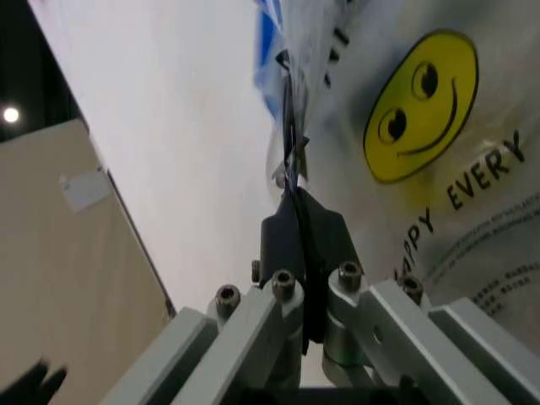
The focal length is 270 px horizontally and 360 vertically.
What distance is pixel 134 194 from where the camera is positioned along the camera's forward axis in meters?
0.787

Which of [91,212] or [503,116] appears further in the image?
[91,212]

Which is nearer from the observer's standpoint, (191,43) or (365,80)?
(365,80)

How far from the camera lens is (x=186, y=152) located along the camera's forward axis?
1.846ft

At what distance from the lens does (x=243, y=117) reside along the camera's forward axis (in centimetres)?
43.5

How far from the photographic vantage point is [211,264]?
636mm

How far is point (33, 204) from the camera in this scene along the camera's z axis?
172.8cm

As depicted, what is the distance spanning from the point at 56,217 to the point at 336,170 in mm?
2037

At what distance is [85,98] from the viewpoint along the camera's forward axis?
0.815 meters

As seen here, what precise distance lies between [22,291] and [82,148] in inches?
33.03

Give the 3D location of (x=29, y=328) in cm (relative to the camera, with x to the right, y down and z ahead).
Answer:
(-133.5, 51.9, 152.0)

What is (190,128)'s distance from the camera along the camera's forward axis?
53.3 centimetres

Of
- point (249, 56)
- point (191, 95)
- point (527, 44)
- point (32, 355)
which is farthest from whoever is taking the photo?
point (32, 355)

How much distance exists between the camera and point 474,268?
26.2 cm

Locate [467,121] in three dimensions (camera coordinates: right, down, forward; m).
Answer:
(0.173, -0.055, 0.236)

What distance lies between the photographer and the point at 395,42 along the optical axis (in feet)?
0.861

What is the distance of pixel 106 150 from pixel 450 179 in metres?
0.881

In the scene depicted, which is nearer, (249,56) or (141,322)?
(249,56)

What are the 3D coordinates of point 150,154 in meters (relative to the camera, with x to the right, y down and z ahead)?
(-0.283, -0.091, 0.660)

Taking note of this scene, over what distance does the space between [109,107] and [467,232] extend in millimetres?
800

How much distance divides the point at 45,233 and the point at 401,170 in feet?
6.889

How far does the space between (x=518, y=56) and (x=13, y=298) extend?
214.4 cm

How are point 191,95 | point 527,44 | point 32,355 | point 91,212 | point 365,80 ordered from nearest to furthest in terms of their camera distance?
point 527,44 < point 365,80 < point 191,95 < point 32,355 < point 91,212
